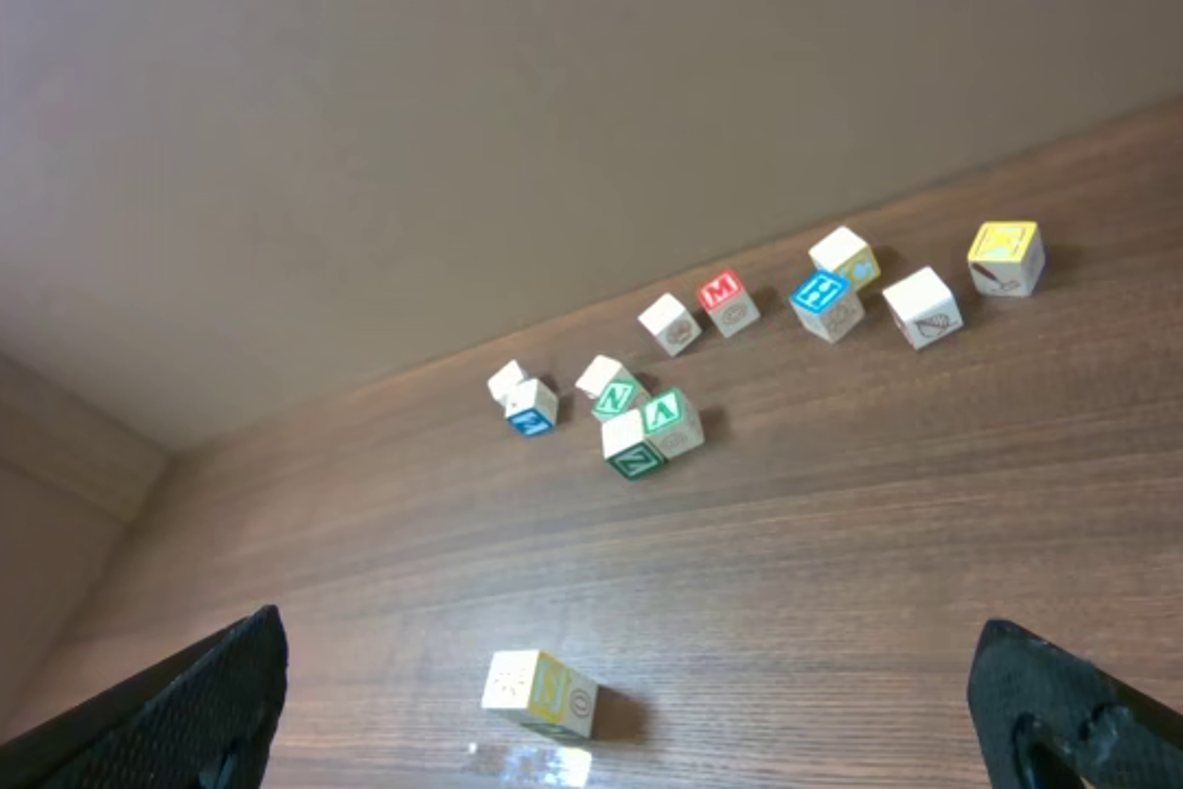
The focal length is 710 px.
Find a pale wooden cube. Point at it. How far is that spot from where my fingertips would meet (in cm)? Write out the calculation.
Where the fingertips would meet: pixel (626, 654), depth ≈ 9.5 cm
Pale wooden cube: pixel (925, 310), depth ≈ 40.7 cm
Ahead = object depth − fingertip depth = 40.7 − 9.5 = 31.2 cm
Right of the fingertips ≈ 17.1 cm
Down from the fingertips ≈ -8.3 cm
Total distance = √(ahead² + right² + down²) = √(31.2² + 17.1² + (-8.3)²) = 36.5 cm
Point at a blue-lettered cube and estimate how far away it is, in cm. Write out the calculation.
Position in the image: (827, 305)
Edges: (806, 280), (848, 327)
Size in pixels = √((848 − 806)² + (327 − 280)²) = 63 px
True size ≈ 4.1 cm
Distance from the camera = focal length × true size ÷ size in pixels = 710 × 4.1 ÷ 63 = 46.2 cm
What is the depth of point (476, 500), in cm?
56.9
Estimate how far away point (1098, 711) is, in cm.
7.0
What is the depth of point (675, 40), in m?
0.450
